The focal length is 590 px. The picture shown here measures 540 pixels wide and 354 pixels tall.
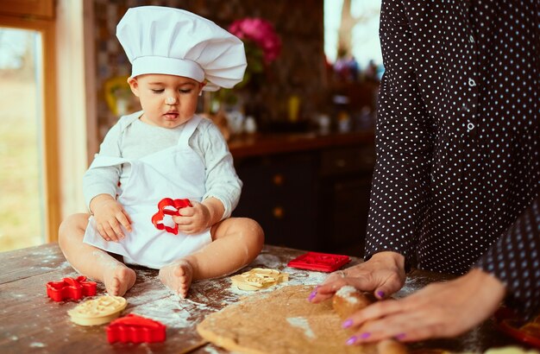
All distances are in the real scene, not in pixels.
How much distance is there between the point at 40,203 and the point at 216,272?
1.70 meters

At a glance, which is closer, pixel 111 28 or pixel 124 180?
pixel 124 180

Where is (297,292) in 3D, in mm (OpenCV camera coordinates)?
(49, 206, 1056)

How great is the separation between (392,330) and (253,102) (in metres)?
3.02

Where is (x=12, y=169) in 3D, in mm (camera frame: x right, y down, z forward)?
(-1088, -31, 2492)

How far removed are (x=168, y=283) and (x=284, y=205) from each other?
210 cm

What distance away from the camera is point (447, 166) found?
1162 millimetres

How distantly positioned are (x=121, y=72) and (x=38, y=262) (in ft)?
5.22

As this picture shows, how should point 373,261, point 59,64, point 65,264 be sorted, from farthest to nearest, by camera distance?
1. point 59,64
2. point 65,264
3. point 373,261

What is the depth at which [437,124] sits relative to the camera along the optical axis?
3.84 feet

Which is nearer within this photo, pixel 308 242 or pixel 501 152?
pixel 501 152

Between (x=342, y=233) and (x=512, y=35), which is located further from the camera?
(x=342, y=233)

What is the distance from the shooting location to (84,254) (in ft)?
3.89

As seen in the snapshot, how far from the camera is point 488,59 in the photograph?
3.59 feet

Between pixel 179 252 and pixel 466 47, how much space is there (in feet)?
2.30

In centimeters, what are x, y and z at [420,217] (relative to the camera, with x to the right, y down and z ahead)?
(29, 8, 115)

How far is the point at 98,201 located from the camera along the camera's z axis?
125 cm

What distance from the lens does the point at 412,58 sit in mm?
1164

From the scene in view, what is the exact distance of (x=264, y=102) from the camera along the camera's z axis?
3.82 meters

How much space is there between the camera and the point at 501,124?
1.11 metres

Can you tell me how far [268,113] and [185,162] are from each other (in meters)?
2.56

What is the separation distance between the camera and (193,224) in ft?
4.02

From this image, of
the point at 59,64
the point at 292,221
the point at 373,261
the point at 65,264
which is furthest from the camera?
the point at 292,221
